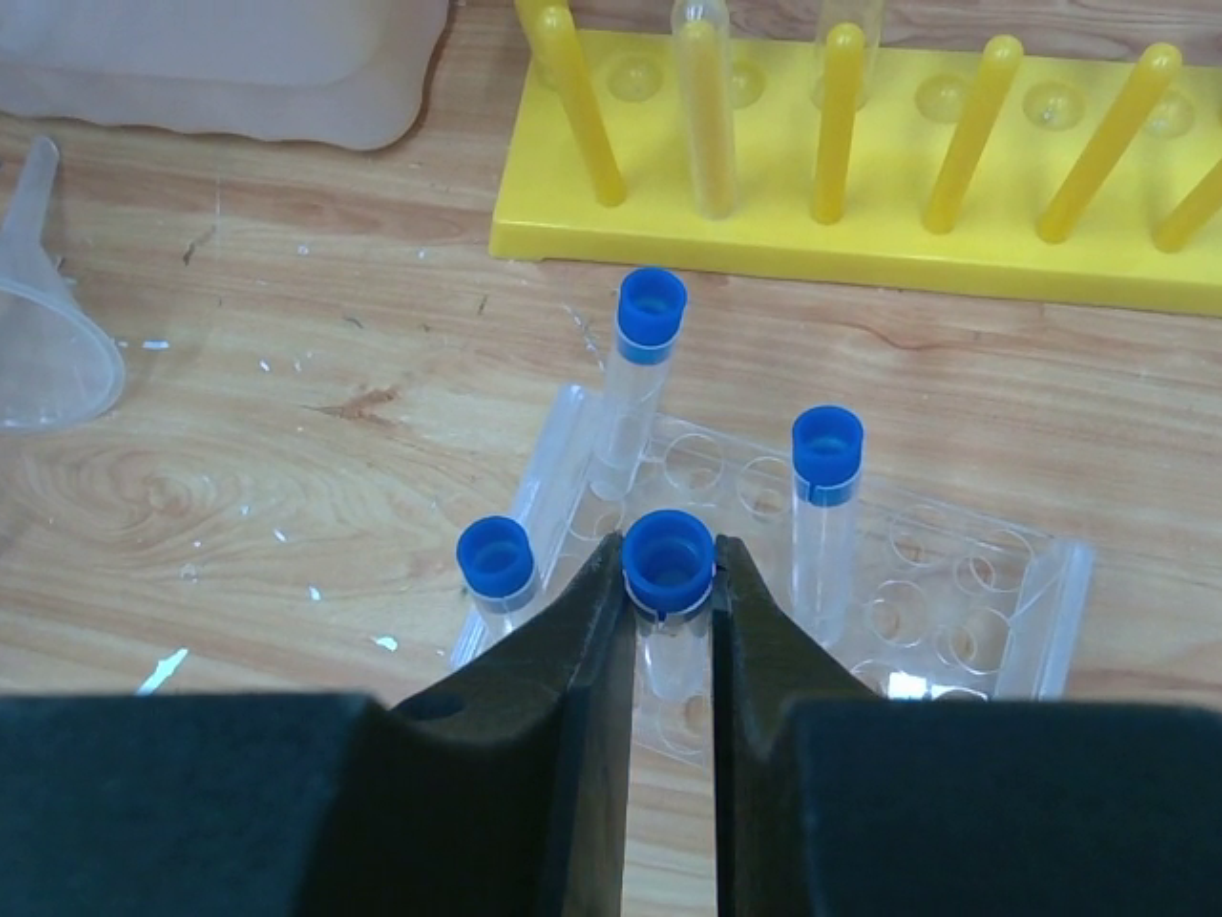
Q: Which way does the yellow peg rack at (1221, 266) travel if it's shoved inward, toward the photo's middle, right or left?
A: left
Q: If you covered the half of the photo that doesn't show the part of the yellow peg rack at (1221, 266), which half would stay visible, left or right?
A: right
